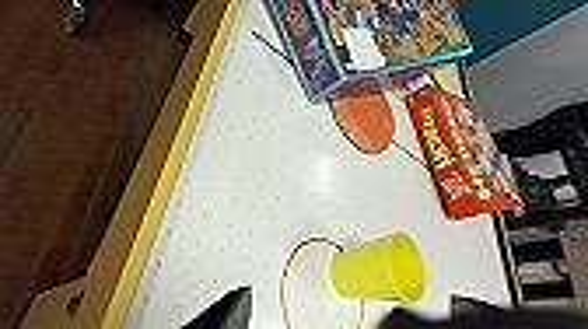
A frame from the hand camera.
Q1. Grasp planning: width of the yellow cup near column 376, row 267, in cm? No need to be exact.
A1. 6 cm

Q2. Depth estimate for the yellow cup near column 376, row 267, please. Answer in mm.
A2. 315 mm

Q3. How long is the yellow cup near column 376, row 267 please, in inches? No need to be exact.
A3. 4 in

